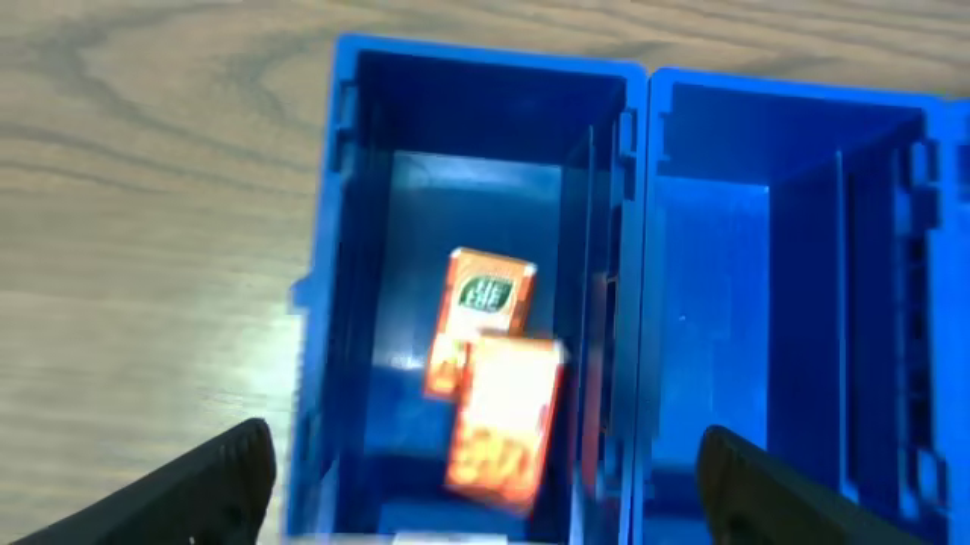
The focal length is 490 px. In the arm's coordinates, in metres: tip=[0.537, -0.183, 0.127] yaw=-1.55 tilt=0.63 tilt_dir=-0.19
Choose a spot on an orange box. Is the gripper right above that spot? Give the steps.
Orange box: at (513, 370)
Going straight down, the gripper lands at: (455, 407)
Gap right in the image ~ 0.019 m
Gap up in the image ~ 0.014 m
Image right, in the arm's axes = (cos(yaw), sin(yaw)) = (cos(-1.55), sin(-1.55)) = (0.021, -1.000)
Image up, in the arm's axes = (-sin(yaw), cos(yaw)) = (1.000, 0.021)
Move = gap right * image right + gap up * image up = 0.019 * (0.021, -1.000) + 0.014 * (1.000, 0.021) = (0.014, -0.019) m
Target = tip + move = (0.537, -0.183) + (0.014, -0.019) = (0.551, -0.202) m
Length of the move = sqrt(0.014**2 + (-0.019)**2) = 0.024 m
Lined up (within 0.02 m)? 0.024 >= 0.02, so no
